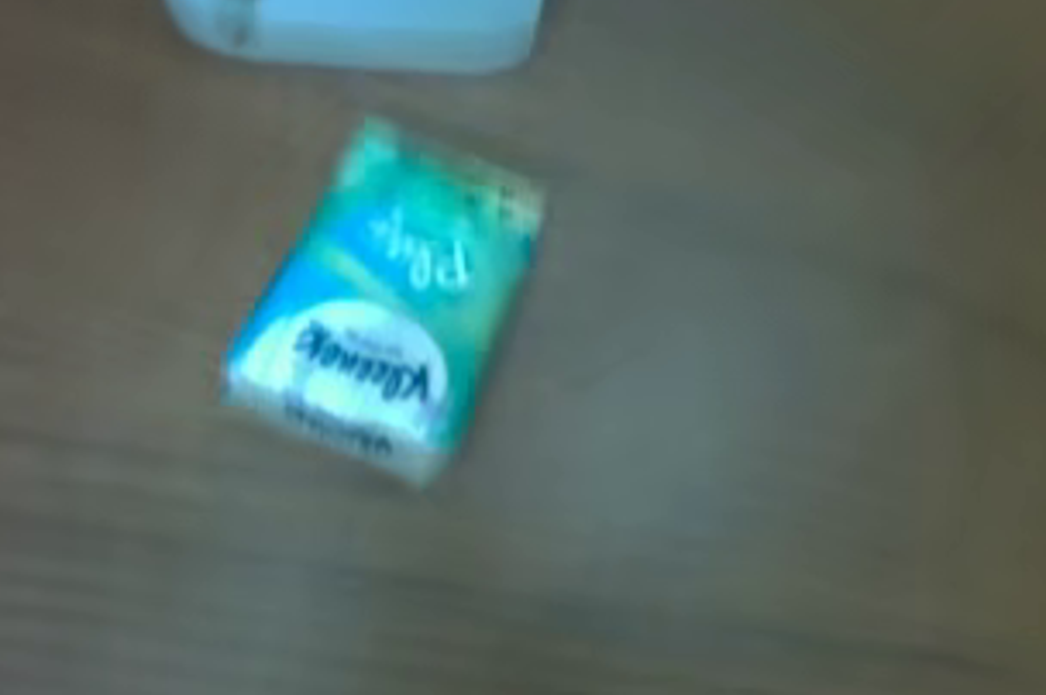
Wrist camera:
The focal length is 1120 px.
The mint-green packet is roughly 5.3 cm across.
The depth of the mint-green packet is 26.8 cm.
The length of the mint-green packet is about 8.2 cm.
